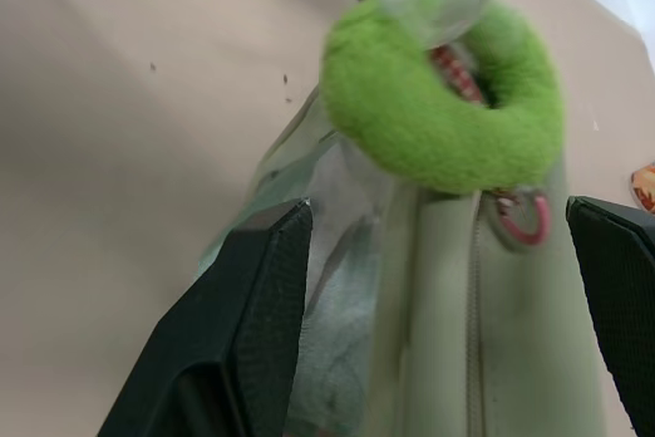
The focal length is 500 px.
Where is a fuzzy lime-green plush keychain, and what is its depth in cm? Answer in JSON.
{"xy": [387, 97], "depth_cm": 10.3}
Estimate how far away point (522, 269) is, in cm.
11.5
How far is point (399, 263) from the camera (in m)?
0.12
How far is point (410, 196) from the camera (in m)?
0.12
